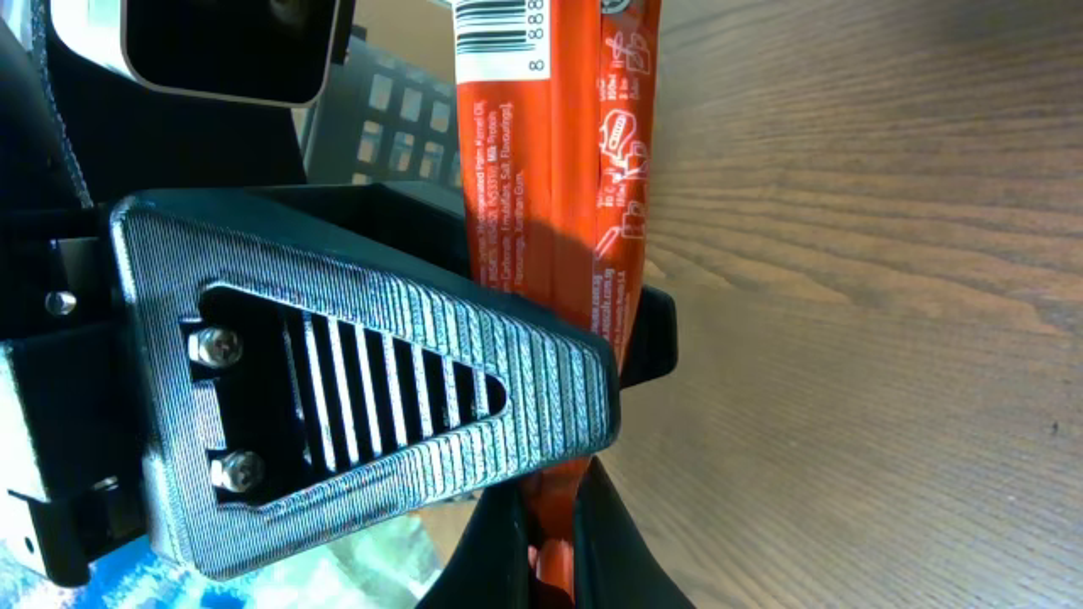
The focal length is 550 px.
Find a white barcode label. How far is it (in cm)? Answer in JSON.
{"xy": [510, 27], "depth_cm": 7.7}
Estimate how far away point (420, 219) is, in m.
0.12
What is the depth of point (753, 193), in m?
0.37
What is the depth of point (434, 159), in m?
0.41
